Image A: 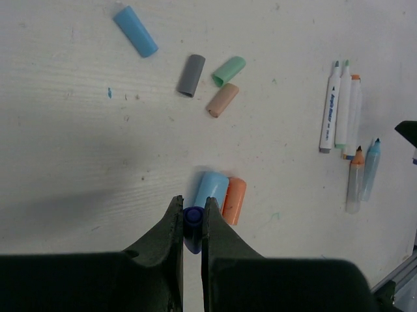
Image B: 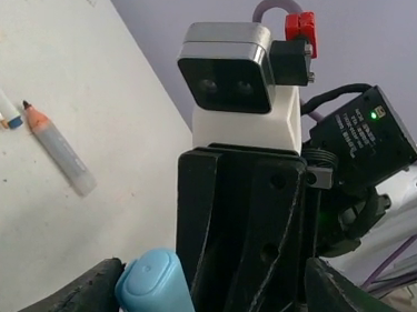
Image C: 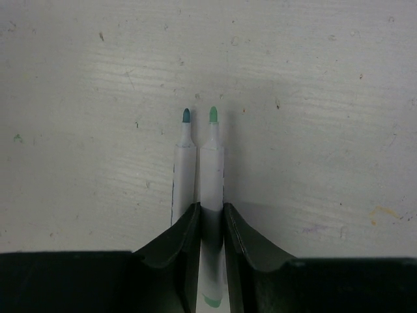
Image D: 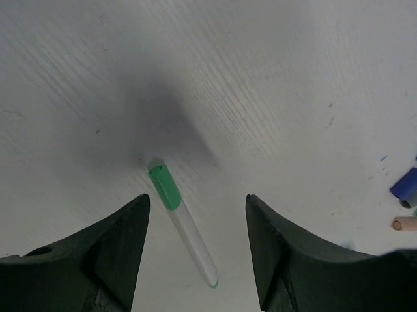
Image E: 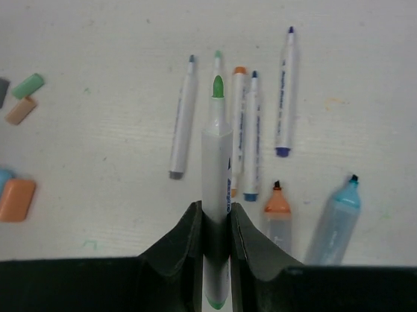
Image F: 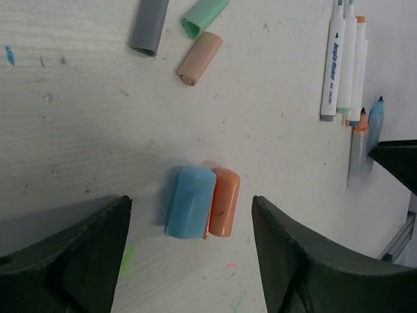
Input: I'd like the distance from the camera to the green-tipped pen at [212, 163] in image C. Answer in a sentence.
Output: The depth is 5.4 inches.
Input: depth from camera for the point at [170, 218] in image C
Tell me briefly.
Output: About 6.2 inches from the camera.
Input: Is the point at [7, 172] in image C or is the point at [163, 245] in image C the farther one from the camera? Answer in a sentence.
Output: I think the point at [7, 172] in image C.
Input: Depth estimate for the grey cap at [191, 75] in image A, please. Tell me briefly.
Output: About 7.4 inches from the camera.
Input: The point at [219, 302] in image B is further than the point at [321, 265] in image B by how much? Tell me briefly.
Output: 3.3 inches more distance.
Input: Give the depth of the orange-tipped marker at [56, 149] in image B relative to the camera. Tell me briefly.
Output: About 16.6 inches from the camera.
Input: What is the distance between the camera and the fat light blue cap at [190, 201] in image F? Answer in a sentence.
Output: It's 6.4 inches away.
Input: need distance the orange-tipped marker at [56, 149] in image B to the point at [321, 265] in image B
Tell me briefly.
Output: Estimated: 13.6 inches.
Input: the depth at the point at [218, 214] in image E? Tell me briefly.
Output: Roughly 4.6 inches.
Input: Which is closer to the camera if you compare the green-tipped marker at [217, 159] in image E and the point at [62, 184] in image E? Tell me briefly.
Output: The green-tipped marker at [217, 159] in image E, I think.
